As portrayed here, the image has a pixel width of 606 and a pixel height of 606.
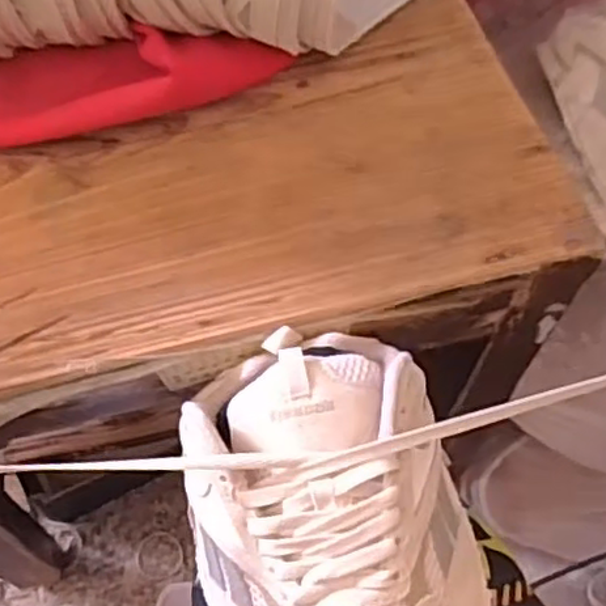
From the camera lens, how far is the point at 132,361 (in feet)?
1.336

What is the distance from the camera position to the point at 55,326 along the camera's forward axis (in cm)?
40.9

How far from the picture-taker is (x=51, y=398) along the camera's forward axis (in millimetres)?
400

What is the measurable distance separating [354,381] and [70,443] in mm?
391

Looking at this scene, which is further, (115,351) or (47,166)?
(47,166)

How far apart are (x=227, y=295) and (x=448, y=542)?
6.54 inches

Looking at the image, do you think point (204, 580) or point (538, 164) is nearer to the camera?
point (204, 580)

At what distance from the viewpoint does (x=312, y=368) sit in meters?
0.381

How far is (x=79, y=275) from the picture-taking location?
0.426 metres

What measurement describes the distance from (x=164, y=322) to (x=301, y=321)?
7.1 centimetres

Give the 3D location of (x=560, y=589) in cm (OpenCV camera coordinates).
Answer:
(24.1, 27.2, 75.9)

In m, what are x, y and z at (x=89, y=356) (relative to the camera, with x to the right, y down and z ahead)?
(-0.109, 0.028, 0.402)

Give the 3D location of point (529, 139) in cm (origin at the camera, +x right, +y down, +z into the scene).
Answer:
(12.0, -8.6, 47.0)

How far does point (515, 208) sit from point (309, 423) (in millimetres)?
168

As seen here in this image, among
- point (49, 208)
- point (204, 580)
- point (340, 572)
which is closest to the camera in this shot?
point (340, 572)

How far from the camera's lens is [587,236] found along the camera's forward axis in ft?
1.461

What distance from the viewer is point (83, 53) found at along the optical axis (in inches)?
18.98

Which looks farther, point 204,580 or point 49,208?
point 49,208

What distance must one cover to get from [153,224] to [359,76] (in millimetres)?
151

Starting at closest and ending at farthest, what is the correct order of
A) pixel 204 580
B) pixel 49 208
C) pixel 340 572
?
pixel 340 572 → pixel 204 580 → pixel 49 208

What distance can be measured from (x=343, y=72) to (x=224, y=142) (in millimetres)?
83

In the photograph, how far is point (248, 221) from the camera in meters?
0.444

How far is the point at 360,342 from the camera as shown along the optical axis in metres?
0.423
